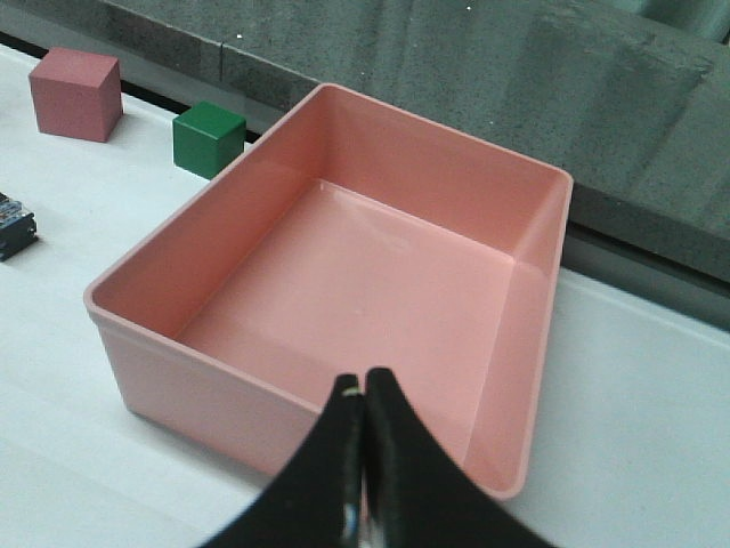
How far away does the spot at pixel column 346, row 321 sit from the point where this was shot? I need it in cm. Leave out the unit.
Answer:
44.5
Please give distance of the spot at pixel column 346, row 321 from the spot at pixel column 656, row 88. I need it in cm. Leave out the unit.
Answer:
55.2
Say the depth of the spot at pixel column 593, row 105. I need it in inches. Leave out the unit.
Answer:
25.3
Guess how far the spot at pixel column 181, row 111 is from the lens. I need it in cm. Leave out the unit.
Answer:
60.5
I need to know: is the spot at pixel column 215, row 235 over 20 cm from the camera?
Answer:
Yes
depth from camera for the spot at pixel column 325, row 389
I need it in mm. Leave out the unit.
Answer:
395
